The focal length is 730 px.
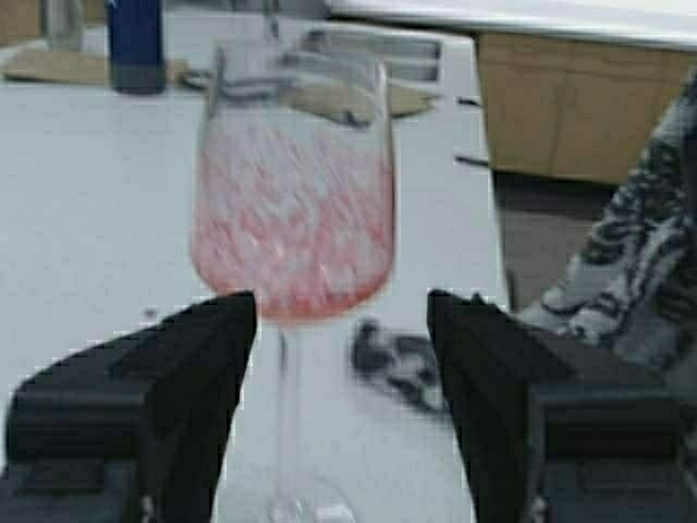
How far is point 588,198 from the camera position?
134.72 inches

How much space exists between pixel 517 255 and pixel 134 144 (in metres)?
2.139

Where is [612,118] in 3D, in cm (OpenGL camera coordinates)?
(118.9, 74.3, -326.7)

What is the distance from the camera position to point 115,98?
1105 millimetres

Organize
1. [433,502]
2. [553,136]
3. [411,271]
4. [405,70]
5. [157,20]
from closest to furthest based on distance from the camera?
[433,502]
[411,271]
[157,20]
[405,70]
[553,136]

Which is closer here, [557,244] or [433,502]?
[433,502]

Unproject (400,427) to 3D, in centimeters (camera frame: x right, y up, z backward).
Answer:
(2.9, -8.3, -41.3)

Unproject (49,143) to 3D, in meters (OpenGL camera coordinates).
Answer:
(-0.365, 0.169, -0.878)

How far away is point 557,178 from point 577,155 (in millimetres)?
229

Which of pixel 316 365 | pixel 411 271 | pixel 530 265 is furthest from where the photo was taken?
pixel 530 265

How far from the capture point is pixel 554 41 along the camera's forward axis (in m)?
3.172

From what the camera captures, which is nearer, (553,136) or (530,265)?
(530,265)

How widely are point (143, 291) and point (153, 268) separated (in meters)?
0.040

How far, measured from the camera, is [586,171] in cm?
339.2

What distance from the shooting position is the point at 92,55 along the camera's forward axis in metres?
1.364

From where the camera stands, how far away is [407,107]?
113.1 centimetres

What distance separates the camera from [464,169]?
0.875 m

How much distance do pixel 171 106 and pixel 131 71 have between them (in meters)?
0.085

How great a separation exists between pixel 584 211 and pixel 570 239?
1.161 ft

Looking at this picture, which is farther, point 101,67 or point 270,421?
point 101,67

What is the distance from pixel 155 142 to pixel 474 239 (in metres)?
0.451

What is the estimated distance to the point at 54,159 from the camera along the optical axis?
2.703 ft

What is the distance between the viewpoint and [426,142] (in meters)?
0.979
